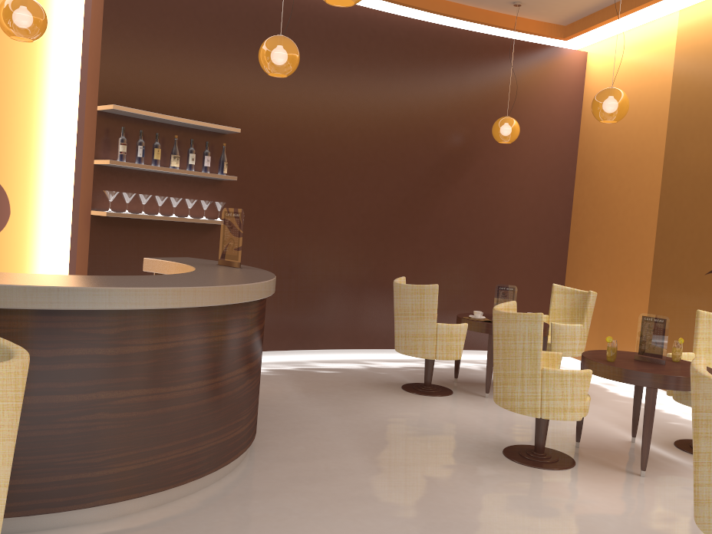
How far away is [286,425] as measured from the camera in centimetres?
487

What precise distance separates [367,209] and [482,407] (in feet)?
8.66

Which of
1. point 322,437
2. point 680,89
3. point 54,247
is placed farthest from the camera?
point 680,89

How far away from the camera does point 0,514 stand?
2023 millimetres

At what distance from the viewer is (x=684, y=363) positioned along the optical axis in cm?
485

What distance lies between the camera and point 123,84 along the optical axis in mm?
5780

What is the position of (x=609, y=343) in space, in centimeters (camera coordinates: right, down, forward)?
(173, 52, 465)

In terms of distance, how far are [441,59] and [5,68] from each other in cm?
444

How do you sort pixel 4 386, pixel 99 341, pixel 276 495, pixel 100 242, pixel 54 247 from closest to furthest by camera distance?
pixel 4 386 < pixel 99 341 < pixel 276 495 < pixel 100 242 < pixel 54 247

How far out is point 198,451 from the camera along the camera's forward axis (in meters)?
3.50

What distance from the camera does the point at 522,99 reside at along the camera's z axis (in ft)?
26.5

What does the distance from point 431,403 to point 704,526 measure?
3205 mm

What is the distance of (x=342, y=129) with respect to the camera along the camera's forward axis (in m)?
7.25

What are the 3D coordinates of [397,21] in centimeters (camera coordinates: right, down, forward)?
(46, -268, 743)

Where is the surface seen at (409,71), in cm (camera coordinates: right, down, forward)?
(59, -217, 754)

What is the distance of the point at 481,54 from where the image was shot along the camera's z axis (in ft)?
25.8

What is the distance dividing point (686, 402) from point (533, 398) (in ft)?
4.87

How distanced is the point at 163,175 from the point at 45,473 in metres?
3.63

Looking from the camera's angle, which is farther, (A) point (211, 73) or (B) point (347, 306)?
(B) point (347, 306)

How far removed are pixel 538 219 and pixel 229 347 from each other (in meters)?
5.54

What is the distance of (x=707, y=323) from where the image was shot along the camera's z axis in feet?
17.8

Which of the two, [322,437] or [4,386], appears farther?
[322,437]

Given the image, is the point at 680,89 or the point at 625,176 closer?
the point at 680,89
